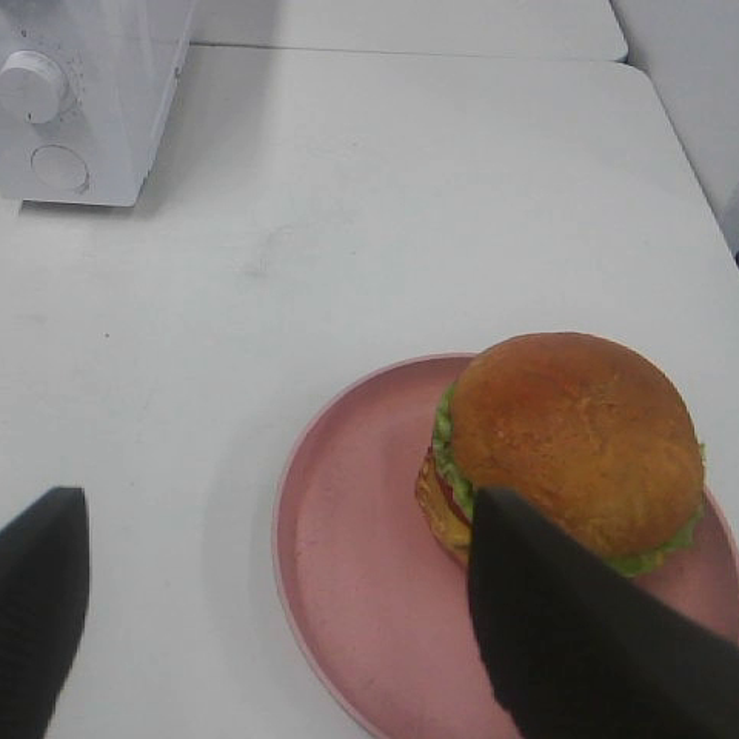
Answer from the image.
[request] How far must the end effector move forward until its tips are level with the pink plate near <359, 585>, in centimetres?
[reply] 18.4
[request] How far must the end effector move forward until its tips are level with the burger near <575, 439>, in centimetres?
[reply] 15.1
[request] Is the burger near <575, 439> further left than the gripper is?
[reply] No
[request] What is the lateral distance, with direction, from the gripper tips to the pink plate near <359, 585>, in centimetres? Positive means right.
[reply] 3.8
